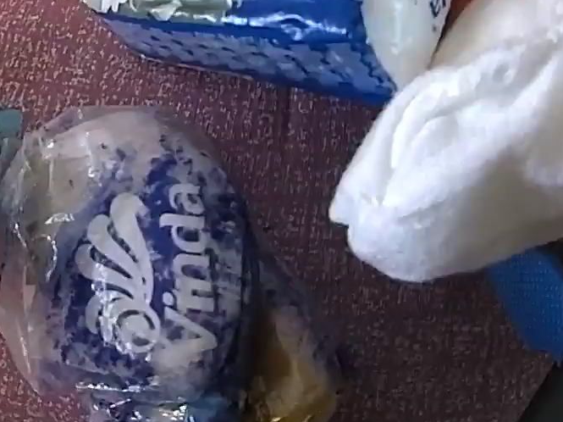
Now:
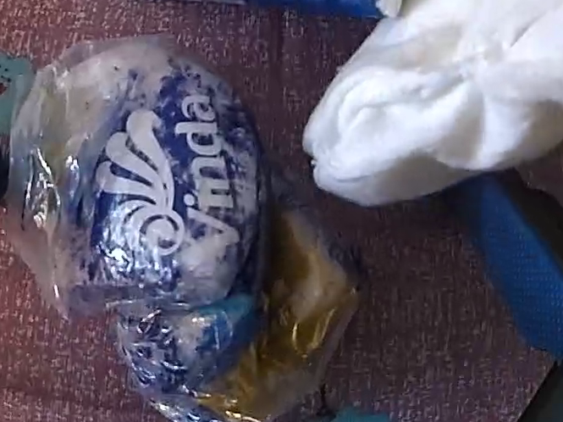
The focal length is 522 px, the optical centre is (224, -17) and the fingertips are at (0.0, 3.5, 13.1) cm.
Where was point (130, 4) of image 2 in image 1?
[131, 65]
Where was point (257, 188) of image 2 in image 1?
[241, 289]
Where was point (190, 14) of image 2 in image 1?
[192, 83]
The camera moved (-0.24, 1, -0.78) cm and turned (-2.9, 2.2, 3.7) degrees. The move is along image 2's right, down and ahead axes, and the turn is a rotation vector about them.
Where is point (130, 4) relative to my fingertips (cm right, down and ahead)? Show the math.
Match in image 1: (131, 65)
Lens distortion: small
With the camera's turn undone = (131, 65) rotated by (2.9, -2.2, -3.7) degrees = (116, 45)
Shift in y = 45 − 4 = 41 px
Pixels from centre = 45 − (-17) = 62 px
Depth = (focal length × move down − pixels from centre × move ahead) ÷ shift = (522 × 1 − 62 × (-0.78)) ÷ 41 = (522 − (-48.36)) ÷ 41 = 570.36 ÷ 41 = 13.9 cm
Right of the camera = (x − centre x) × depth ÷ focal length = (130 − 224) × 13.9 ÷ 522 = -2.5 cm
Down from the camera = (y − centre y) × depth ÷ focal length = (4 − (-17)) × 13.9 ÷ 522 = 0.6 cm
Offset = (right, down, depth) − fingertips = (-2.5, 0.6, 13.9) − (0.0, 3.5, 13.1) = (-2.5, -2.9, 0.8) cm
Is that point where the fingertips would close? no
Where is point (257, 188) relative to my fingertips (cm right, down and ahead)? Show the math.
Match in image 1: (241, 289)
Lens distortion: too large to triangulate
Estimated depth ≈ 8.1 cm
Right of the camera ≈ 0.5 cm
Down from the camera ≈ 3.4 cm
Offset = (right, down, depth) − fingertips = (0.5, 3.4, 8.1) − (0.0, 3.5, 13.1) = (0.5, -0.1, -5.0) cm
Is that point where the fingertips would close? maybe
